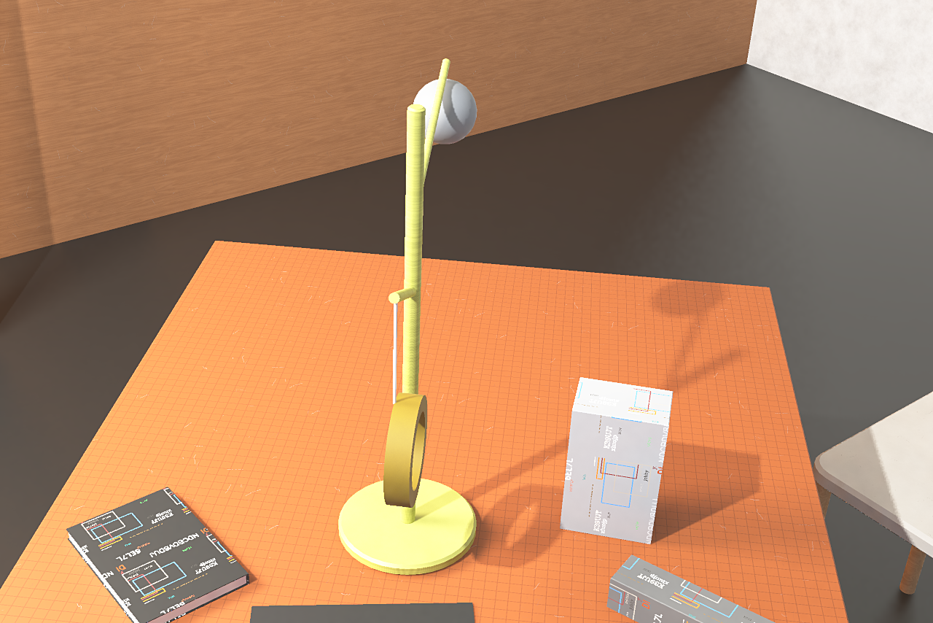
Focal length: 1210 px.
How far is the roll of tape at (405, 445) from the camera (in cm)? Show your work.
Actual size ≈ 10.4 cm
Edges: (399, 505), (411, 394)
Apparent size = √((411 - 399)² + (505 - 394)²) = 112 px
Depth = focal length × actual size / apparent size = 1210 × 10.4 / 112 = 112.4 cm
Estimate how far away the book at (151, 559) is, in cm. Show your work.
Actual size ≈ 12.5 cm
Edges: (109, 593), (200, 522)
Apparent size = √((200 - 109)² + (593 - 522)²) = 115 px
Depth = focal length × actual size / apparent size = 1210 × 12.5 / 115 = 131.5 cm
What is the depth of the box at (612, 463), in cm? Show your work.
Actual size ≈ 17.2 cm
Edges: (602, 536), (625, 384)
Apparent size = √((625 - 602)² + (536 - 384)²) = 154 px
Depth = focal length × actual size / apparent size = 1210 × 17.2 / 154 = 135.1 cm
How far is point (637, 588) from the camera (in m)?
1.197
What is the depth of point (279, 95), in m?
3.540
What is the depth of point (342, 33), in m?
3.585
